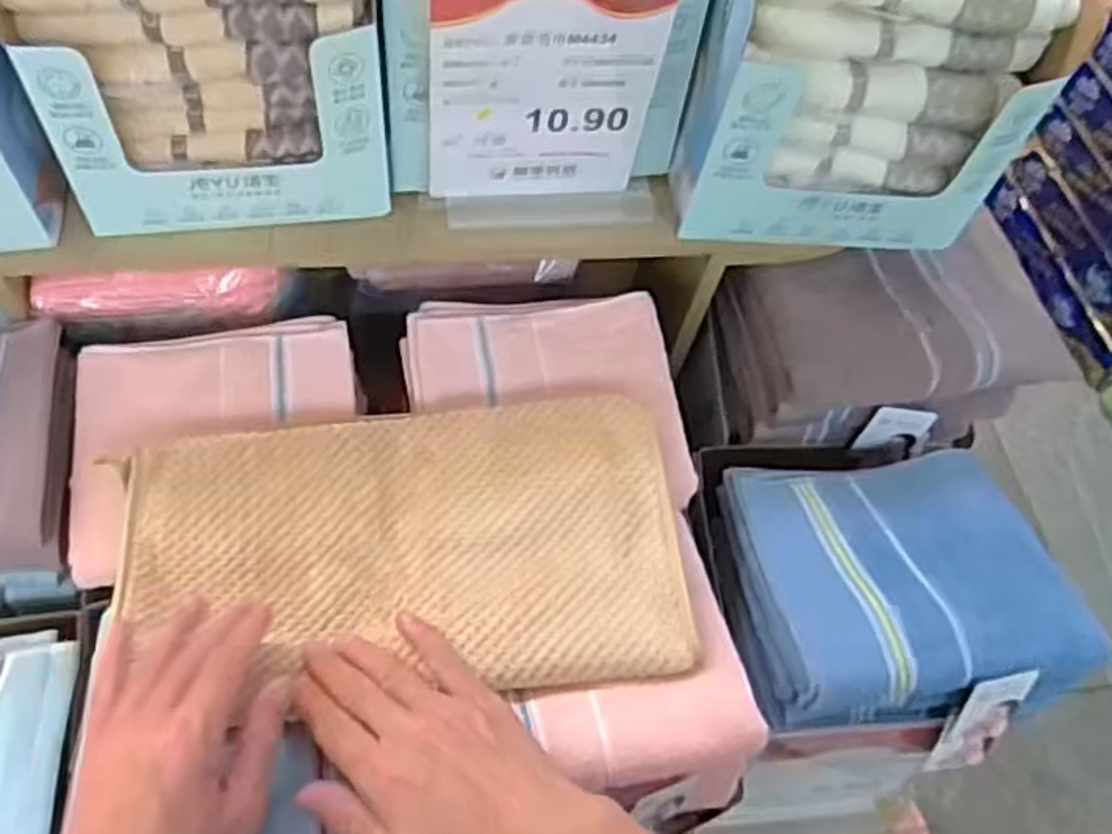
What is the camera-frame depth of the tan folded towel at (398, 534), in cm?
56.6
